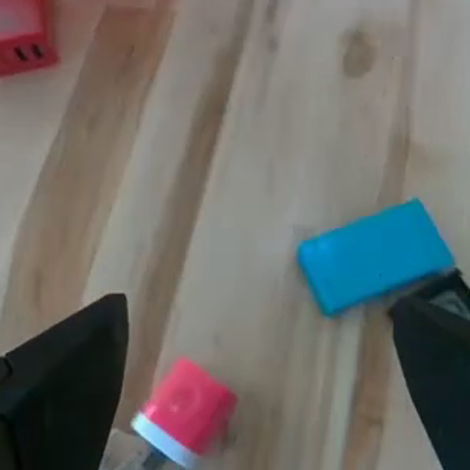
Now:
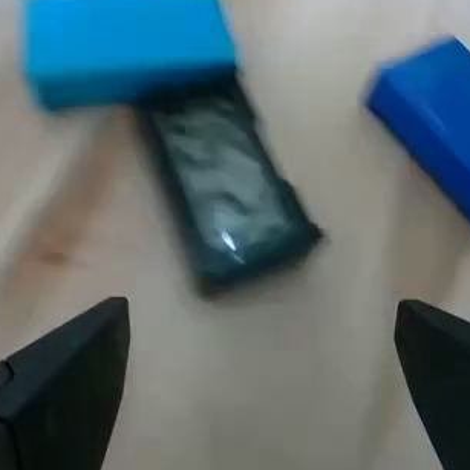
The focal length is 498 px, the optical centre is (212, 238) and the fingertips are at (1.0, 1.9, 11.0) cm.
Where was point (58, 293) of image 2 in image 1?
[383, 447]
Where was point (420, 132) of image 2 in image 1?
out of view
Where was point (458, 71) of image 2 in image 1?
out of view
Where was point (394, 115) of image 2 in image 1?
out of view
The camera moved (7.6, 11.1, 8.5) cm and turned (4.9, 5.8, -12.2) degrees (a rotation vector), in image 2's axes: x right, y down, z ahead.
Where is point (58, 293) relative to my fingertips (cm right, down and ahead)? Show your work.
Same point in image 1: (383, 447)
Lens distortion: small
Without the rotation = (383, 447) rotated by (-4.9, -5.8, 12.2) degrees = (282, 520)
Parallax in y = 520 - 293 = 227 px
Pixels from centre = 520 - 238 = 282 px
Depth = (focal length * move down - pixels from centre * move ahead) / parallax = (498 * 11.1 - 282 * 8.5) / 227 = (5527.8 - 2397) / 227 = 3130.8 / 227 = 13.8 cm
Right of the camera = (x - centre x) * depth / focal length = (58 - 212) * 13.8 / 498 = -4.3 cm
Down from the camera = (y - centre y) * depth / focal length = (293 - 238) * 13.8 / 498 = 1.5 cm
From the fingertips = (right, down, depth) - fingertips = (-4.3, 1.5, 13.8) - (1.0, 1.9, 11.0) = (-5.3, -0.4, 2.8) cm
If I closed now, would that point be between the fingertips? no
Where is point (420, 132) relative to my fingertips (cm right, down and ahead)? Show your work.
Same point in image 1: out of view, so can't triangulate
Depth by eye ≈ 16.2 cm
Right of the camera = (x - centre x) * depth / focal length = (420 - 212) * 16.2 / 498 = 6.8 cm
Down from the camera = (y - centre y) * depth / focal length = (132 - 238) * 16.2 / 498 = -3.4 cm
From the fingertips = (right, down, depth) - fingertips = (6.8, -3.4, 16.2) - (1.0, 1.9, 11.0) = (5.8, -5.3, 5.2) cm
If I closed now, would that point be between the fingertips? no
